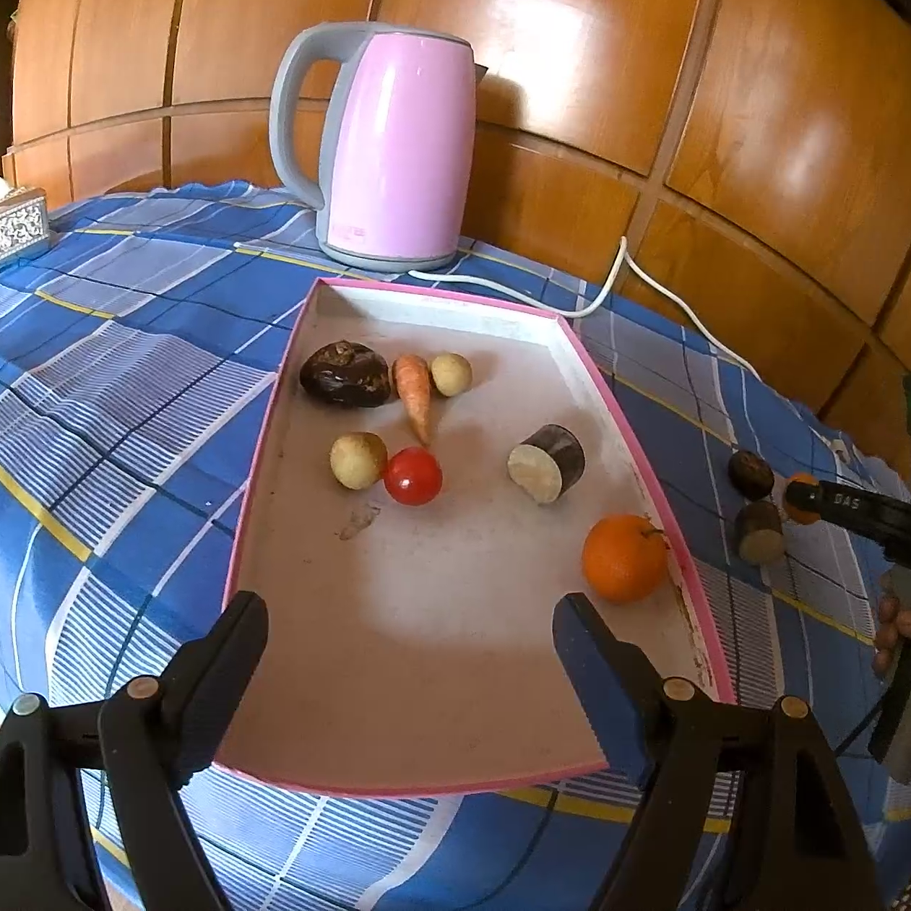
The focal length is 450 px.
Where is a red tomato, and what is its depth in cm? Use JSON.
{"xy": [414, 475], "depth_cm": 18.9}
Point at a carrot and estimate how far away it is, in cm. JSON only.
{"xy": [410, 370], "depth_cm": 24.4}
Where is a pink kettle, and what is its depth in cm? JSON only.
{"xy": [386, 198], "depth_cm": 33.7}
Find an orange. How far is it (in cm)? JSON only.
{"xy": [627, 550], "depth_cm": 16.5}
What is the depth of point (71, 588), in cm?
14.7
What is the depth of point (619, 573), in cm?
16.5
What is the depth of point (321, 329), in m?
0.29
